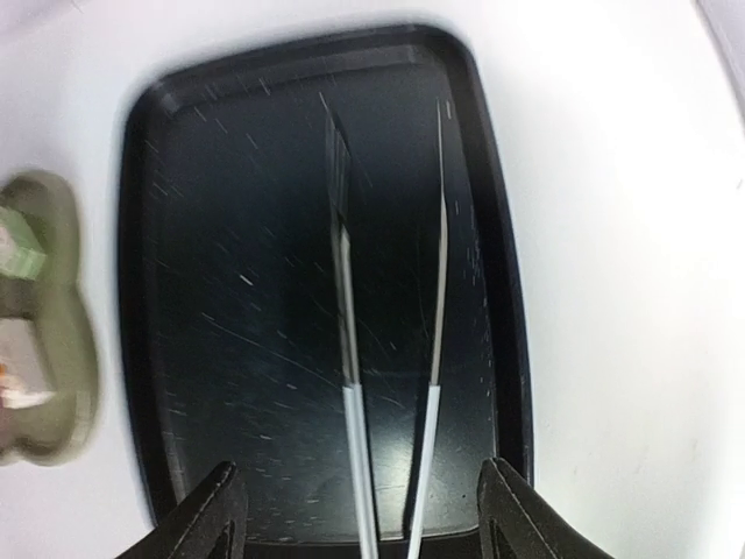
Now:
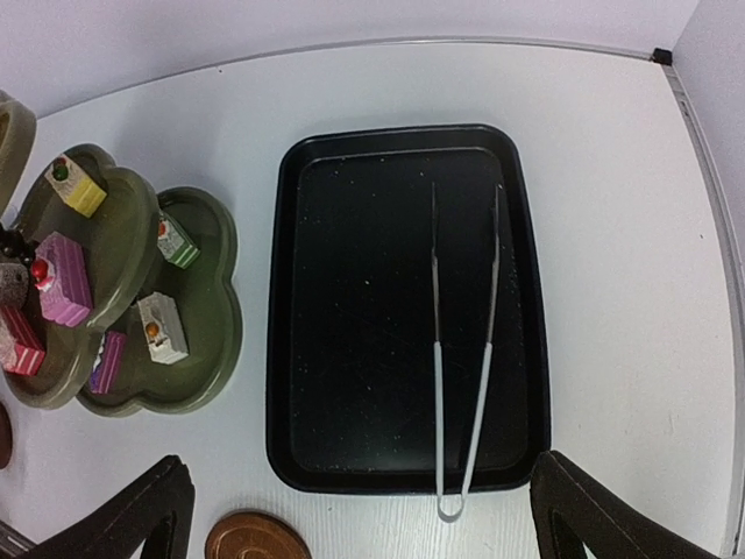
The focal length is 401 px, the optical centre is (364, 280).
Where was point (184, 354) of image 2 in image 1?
[44, 394]
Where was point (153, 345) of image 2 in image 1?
[6, 391]
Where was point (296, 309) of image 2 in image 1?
[158, 326]
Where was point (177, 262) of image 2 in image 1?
[24, 273]
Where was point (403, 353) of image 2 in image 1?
[308, 386]
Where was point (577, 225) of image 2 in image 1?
[570, 170]
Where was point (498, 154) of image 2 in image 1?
[443, 66]
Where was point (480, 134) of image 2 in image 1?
[411, 37]
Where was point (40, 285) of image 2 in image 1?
out of view
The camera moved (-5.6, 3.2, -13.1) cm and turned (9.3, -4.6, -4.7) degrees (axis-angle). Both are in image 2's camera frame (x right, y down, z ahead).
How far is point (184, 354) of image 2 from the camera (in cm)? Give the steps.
In image 1: (44, 394)
Lens distortion: too large to triangulate
Estimated depth: about 36.7 cm
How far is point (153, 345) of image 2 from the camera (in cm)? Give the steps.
In image 1: (6, 391)
Lens distortion: too large to triangulate
Estimated depth: about 34.0 cm
